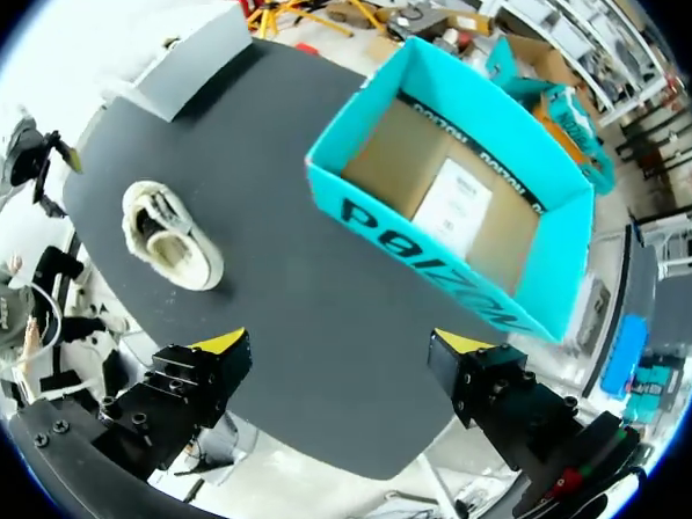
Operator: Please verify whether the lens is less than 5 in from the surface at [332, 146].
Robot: No.
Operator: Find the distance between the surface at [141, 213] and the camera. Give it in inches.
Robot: It's about 11.6 in away.
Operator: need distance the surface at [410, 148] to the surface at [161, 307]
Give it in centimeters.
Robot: About 52.9 cm, straight-line.
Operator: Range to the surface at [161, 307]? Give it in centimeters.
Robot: The depth is 34.6 cm.
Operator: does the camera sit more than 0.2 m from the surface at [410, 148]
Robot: Yes.
